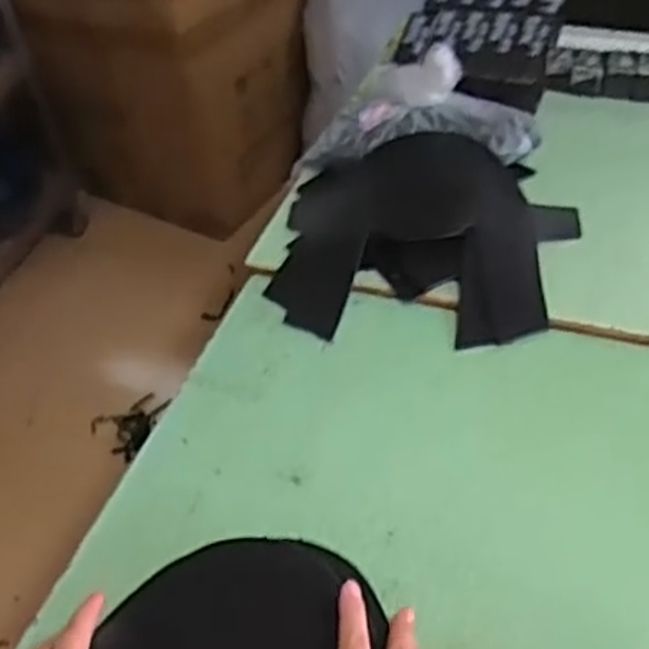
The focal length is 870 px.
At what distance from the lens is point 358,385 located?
28.21 inches

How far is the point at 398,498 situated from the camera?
63.1 cm

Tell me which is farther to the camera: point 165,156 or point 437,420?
point 165,156

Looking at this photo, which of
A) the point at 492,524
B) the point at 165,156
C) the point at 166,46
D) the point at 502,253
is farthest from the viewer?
the point at 165,156

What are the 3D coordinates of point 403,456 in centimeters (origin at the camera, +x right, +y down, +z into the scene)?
(6.0, 10.1, 65.7)

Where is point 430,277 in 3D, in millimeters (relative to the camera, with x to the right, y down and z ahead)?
(97, -42, 790)

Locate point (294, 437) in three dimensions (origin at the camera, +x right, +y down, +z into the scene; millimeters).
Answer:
(-23, 91, 689)

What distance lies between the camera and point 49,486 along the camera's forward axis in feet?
5.570

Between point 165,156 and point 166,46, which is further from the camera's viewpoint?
point 165,156

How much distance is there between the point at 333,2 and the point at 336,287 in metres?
1.206

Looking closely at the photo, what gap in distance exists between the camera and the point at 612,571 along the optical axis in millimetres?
567

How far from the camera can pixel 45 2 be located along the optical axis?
1.717 meters

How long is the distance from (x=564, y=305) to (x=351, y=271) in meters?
0.195

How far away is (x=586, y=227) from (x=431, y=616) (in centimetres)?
42.4

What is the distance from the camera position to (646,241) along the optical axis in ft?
2.605

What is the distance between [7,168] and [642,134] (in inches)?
53.69

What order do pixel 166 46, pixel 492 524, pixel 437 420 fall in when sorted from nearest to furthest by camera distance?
pixel 492 524 → pixel 437 420 → pixel 166 46

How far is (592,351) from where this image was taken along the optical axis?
0.704 meters

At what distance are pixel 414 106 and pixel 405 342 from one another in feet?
0.930

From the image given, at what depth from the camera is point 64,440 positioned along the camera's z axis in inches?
69.40

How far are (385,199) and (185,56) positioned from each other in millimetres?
999

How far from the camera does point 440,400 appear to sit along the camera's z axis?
0.688 meters
